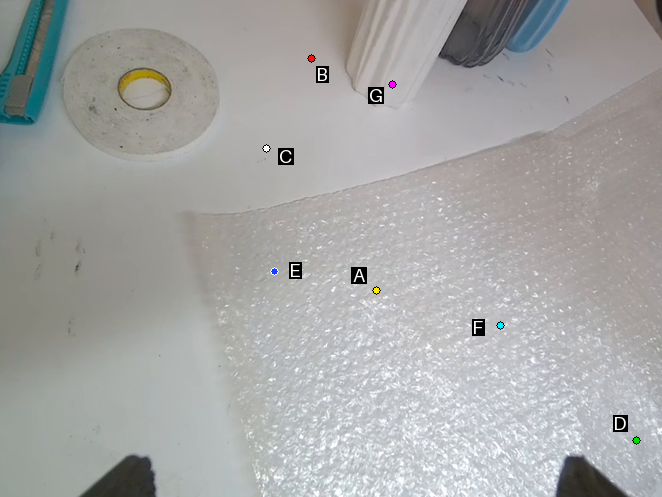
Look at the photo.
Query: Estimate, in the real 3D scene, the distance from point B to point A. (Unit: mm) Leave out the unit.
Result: 237
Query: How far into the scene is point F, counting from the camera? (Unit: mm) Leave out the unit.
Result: 359
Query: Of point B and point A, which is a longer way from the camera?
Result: point B
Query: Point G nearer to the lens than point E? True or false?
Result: False.
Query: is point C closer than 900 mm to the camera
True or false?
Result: True.
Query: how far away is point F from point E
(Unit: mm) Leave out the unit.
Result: 205
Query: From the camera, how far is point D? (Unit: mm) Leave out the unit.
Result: 348
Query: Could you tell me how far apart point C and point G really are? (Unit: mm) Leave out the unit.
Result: 136
